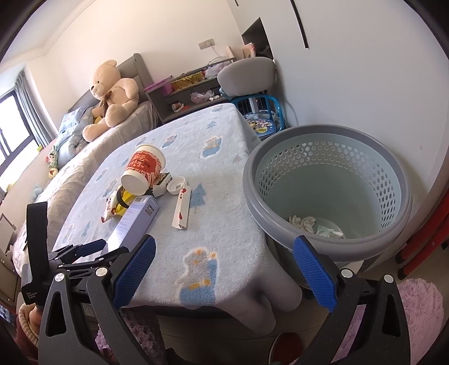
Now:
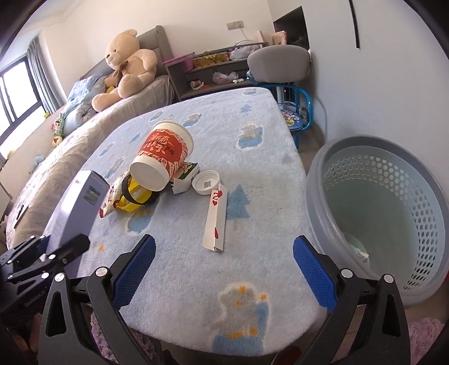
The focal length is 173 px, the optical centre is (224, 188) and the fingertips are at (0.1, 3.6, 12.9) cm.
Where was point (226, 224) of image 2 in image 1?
[189, 210]
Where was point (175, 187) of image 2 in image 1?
[155, 191]
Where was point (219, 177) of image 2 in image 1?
[185, 180]
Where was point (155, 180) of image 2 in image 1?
[138, 186]
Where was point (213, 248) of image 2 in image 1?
[179, 226]
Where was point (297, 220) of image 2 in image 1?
[239, 200]
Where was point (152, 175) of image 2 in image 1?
[136, 183]
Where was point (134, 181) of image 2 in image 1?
[127, 193]
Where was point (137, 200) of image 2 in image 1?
[129, 205]
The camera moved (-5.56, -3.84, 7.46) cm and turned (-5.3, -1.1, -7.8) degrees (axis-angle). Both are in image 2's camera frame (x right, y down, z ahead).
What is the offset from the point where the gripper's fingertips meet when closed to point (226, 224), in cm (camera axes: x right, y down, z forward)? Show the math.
In image 1: (189, 210)
Lens distortion: small
Without the rotation = (189, 210) rotated by (5.3, 1.1, 7.8) degrees = (191, 189)
Disparity in x = 191 - 226 = -35 px
Pixels from centre = 191 - 224 = -33 px
Depth = (focal length * move right - pixels from centre * move ahead) / disparity = (173 * (-5.56) - (-33) * 7.46) / (-35) = (-961.88 - (-246.18)) / (-35) = -715.7 / (-35) = 20.4 cm
Right of the camera = (x - centre x) * depth / focal length = (226 - 224) * 20.4 / 173 = 0.2 cm
Down from the camera = (y - centre y) * depth / focal length = (224 - 188) * 20.4 / 173 = 4.2 cm
Offset = (right, down, depth) - fingertips = (0.2, 4.2, 20.4) - (0.1, 3.6, 12.9) = (0.1, 0.6, 7.5) cm
Between the fingers? no
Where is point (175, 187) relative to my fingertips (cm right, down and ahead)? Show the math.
In image 1: (155, 191)
Lens distortion: small
Without the rotation = (155, 191) rotated by (5.3, 1.1, 7.8) degrees = (160, 166)
Disparity in y = 166 - 187 = -21 px
Pixels from centre = 166 - 188 = -22 px
Depth = (focal length * move down - pixels from centre * move ahead) / disparity = (173 * (-3.84) - (-22) * 7.46) / (-21) = (-664.32 - (-164.12)) / (-21) = -500.2 / (-21) = 23.8 cm
Right of the camera ≈ -6.9 cm
Down from the camera ≈ -0.1 cm
Offset = (right, down, depth) - fingertips = (-6.9, -0.1, 23.8) - (0.1, 3.6, 12.9) = (-7.0, -3.7, 10.9) cm
Between the fingers? no
